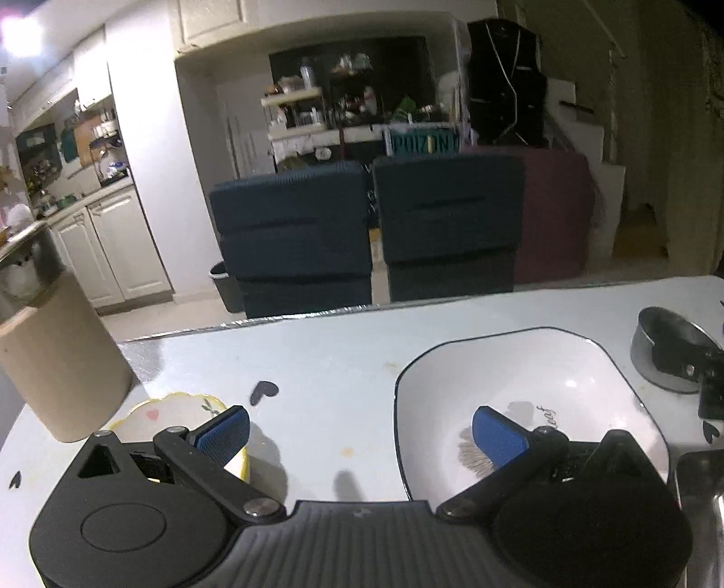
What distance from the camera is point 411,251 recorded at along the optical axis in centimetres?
78.2

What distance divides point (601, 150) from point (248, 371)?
224.6cm

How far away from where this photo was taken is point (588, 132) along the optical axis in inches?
54.76

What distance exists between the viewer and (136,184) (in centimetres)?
151.2

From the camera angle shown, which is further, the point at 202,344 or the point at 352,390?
the point at 202,344

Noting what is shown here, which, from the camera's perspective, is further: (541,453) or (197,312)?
(197,312)

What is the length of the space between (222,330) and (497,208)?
0.685 metres

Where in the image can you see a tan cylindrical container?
(59,362)

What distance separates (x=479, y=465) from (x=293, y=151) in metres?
1.818

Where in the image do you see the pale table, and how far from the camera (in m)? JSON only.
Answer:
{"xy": [326, 362], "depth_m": 0.332}

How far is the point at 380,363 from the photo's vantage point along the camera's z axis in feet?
1.056

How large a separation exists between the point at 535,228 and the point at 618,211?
91.9 centimetres

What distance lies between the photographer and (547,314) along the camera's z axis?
13.68 inches

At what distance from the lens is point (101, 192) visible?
4.946 feet

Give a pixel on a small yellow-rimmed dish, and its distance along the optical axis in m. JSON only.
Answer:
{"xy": [177, 412], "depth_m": 0.255}

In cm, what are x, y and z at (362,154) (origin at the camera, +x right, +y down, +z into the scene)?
(0.8, -93.5, 161.1)

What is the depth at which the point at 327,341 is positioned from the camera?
1.176 ft

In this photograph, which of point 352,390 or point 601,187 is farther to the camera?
point 601,187

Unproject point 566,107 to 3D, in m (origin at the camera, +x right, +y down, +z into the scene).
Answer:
(1.142, -1.246, 1.316)

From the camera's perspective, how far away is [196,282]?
6.393 feet
